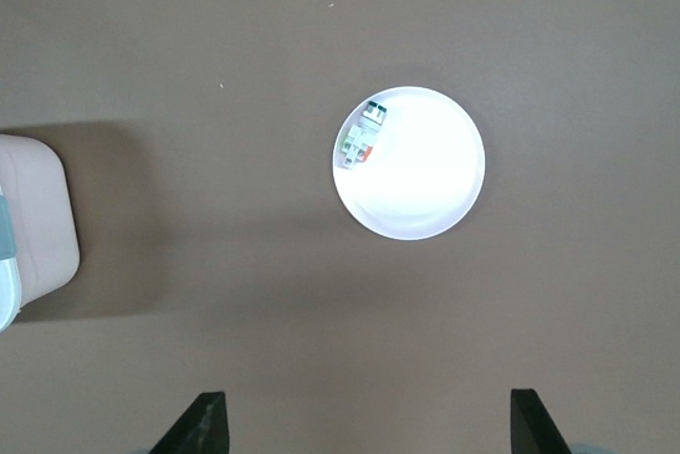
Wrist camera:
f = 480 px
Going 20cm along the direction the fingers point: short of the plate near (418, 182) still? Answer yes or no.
yes

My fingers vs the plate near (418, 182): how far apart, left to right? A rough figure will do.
4cm right, approximately.

